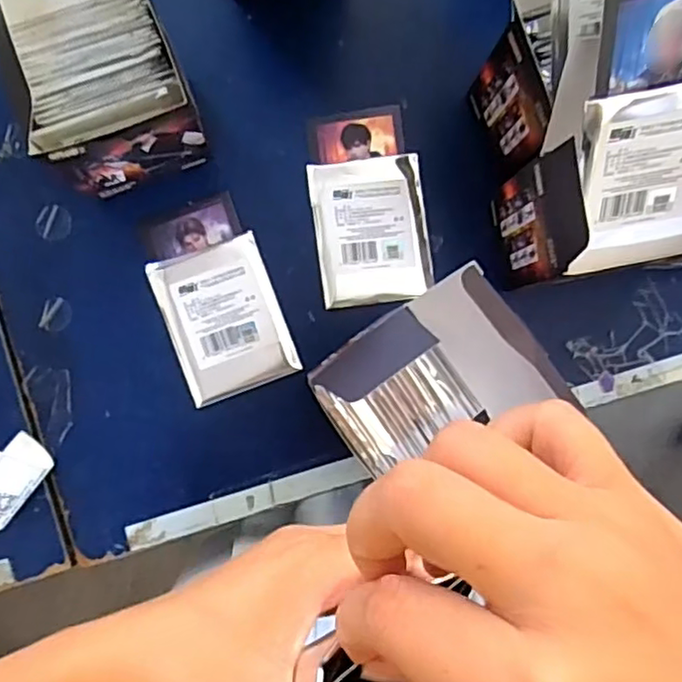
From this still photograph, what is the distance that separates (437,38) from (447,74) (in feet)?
0.092

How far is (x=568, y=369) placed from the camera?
0.470 meters

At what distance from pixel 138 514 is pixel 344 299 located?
0.211 meters

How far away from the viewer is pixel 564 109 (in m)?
0.329

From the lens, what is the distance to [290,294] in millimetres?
456

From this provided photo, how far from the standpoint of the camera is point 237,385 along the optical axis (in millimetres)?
455

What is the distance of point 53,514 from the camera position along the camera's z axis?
43.8 cm

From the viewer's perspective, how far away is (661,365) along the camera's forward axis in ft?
1.546

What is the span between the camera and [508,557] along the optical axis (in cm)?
13.2

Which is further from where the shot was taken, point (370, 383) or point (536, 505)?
point (370, 383)

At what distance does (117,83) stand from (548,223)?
257 millimetres

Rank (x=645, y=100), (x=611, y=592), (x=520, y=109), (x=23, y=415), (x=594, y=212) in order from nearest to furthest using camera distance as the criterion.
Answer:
(x=611, y=592), (x=645, y=100), (x=594, y=212), (x=520, y=109), (x=23, y=415)

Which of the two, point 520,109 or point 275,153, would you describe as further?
point 275,153

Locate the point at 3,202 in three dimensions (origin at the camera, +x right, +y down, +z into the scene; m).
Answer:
(-0.242, -0.099, 0.454)

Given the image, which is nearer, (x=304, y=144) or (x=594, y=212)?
(x=594, y=212)

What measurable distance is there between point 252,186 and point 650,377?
1.059 ft

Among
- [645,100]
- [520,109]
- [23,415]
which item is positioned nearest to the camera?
[645,100]

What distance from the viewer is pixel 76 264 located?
0.451 meters

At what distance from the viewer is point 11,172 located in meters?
0.456

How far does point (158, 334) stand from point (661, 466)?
1200mm

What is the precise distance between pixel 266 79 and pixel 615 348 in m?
0.323

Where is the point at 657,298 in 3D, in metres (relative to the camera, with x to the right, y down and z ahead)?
(0.234, -0.032, 0.471)

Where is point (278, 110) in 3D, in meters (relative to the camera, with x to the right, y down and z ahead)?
(-0.046, -0.168, 0.462)
